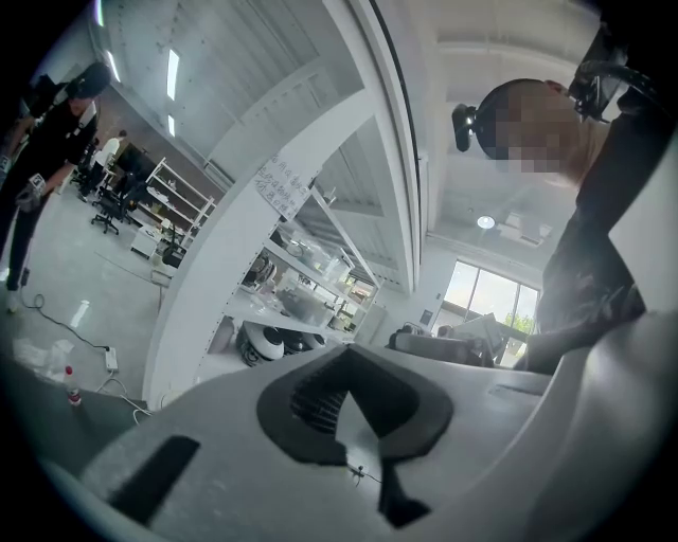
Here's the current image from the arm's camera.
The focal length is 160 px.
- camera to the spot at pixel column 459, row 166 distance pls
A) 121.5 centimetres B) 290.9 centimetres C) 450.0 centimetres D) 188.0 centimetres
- B
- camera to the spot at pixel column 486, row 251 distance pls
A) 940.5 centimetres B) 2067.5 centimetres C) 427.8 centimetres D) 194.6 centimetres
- C
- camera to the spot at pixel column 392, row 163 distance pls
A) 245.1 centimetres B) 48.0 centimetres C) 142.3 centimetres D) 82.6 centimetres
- C
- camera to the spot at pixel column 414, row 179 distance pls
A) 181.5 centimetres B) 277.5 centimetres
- A
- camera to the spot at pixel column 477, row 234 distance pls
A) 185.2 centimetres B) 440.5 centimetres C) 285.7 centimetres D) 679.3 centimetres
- B
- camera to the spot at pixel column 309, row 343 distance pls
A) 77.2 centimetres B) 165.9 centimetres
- B
